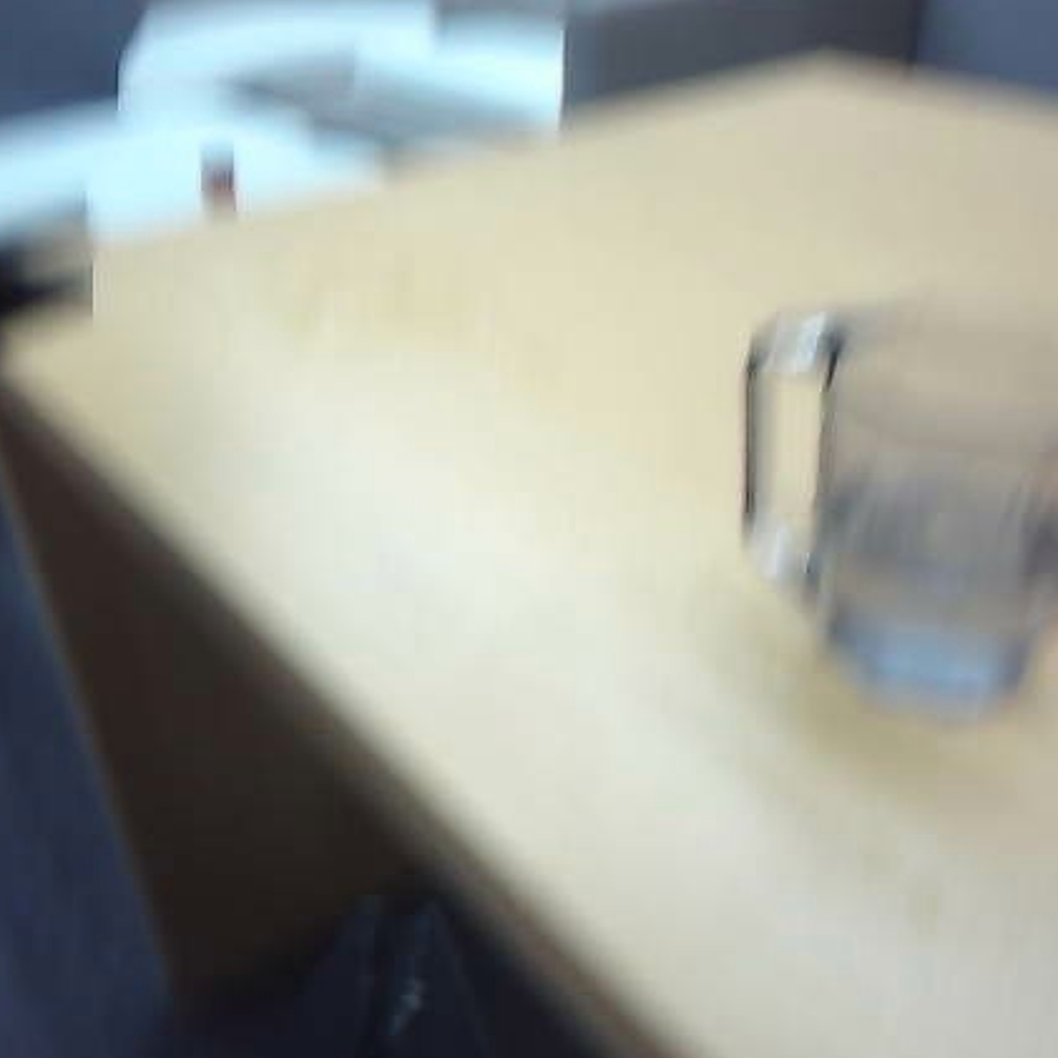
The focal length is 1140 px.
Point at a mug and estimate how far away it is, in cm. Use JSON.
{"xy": [973, 436], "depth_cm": 30.2}
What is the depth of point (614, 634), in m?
0.385
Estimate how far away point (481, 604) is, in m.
0.402
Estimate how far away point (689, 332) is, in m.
0.602
